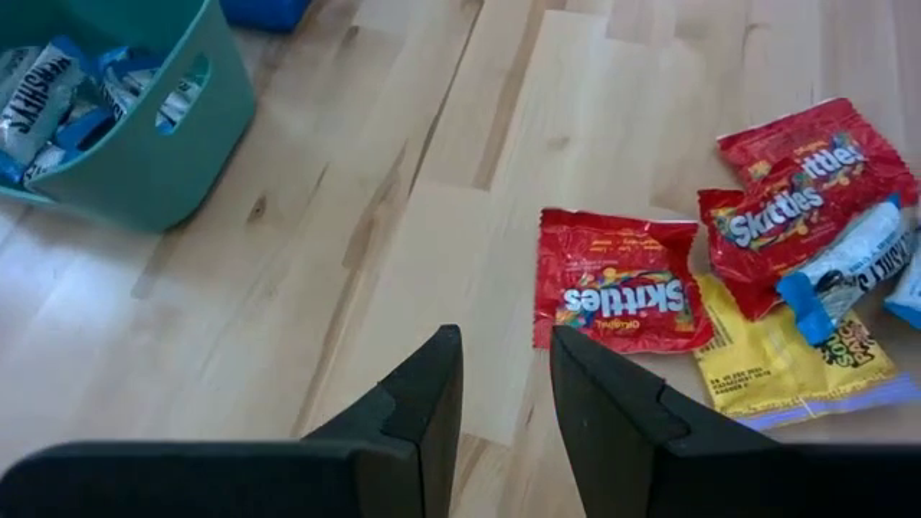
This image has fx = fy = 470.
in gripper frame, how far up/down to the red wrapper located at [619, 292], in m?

down by 0.033 m

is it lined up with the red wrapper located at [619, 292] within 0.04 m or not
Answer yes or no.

no

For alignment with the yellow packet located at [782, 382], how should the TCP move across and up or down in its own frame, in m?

right by 0.129 m and down by 0.063 m

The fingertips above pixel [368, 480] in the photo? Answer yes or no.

yes

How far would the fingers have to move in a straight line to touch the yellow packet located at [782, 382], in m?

approx. 0.163 m

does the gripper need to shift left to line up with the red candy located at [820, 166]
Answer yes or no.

no

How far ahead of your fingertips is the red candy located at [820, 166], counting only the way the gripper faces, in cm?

approx. 15.6 cm

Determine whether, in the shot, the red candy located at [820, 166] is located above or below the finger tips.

above

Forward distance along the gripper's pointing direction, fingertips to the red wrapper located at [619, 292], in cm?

approx. 10.7 cm

